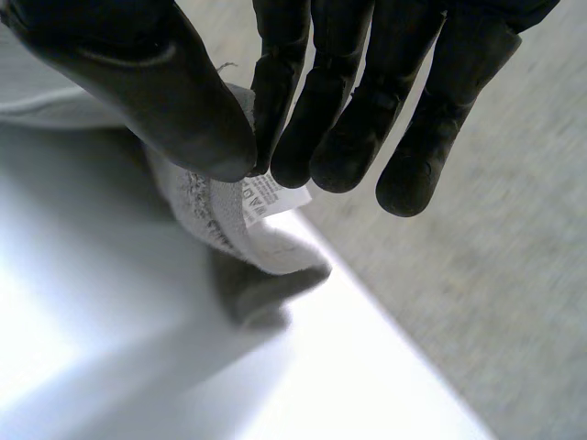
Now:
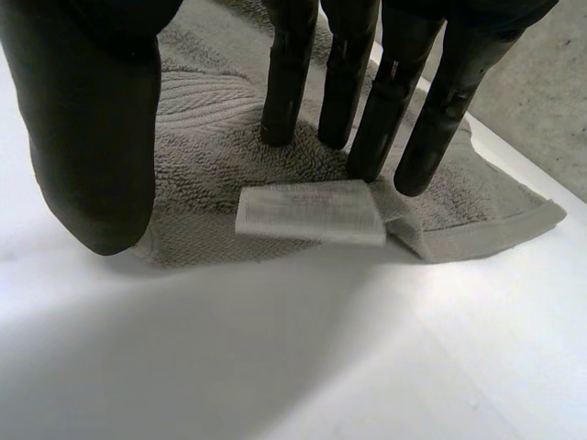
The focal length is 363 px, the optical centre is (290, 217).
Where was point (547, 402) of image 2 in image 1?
out of view
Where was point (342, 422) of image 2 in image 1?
out of view
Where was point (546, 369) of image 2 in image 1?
out of view
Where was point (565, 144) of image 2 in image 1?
[333, 216]
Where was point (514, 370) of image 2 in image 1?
out of view
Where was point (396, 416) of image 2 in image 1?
out of view
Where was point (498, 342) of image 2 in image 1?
out of view
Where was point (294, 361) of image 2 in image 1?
out of view
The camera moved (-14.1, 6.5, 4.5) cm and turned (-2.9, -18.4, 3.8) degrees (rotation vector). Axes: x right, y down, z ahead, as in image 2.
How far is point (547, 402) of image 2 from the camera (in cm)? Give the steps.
Match in image 1: out of view, so can't triangulate
Depth ≈ 15.1 cm
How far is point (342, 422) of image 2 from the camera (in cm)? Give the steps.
Match in image 1: out of view, so can't triangulate
Depth ≈ 10.4 cm
